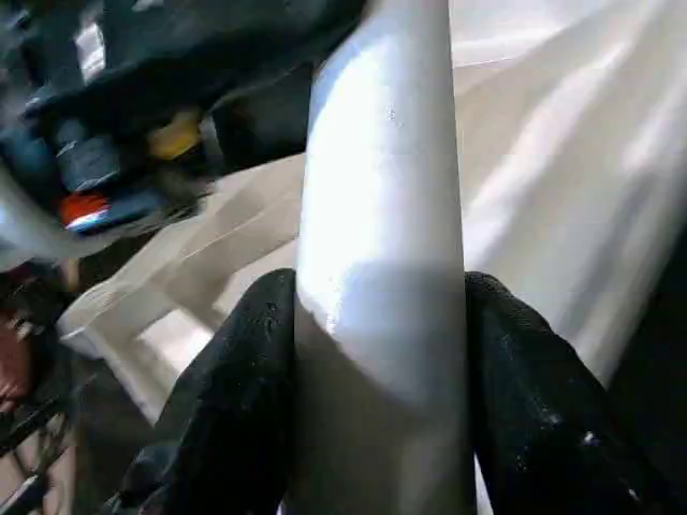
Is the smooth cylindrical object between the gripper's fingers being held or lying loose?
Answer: Held by the gripper
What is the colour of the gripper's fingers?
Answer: The gripper's fingers are black.
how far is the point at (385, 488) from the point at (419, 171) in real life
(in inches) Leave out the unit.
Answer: 2.4
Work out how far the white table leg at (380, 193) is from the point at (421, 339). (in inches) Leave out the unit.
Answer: 1.2
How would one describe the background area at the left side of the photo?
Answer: A dark, cluttered, blurry area
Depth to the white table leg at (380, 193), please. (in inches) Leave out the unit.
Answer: 3.5
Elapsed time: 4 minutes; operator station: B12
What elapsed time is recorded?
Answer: 4 minutes
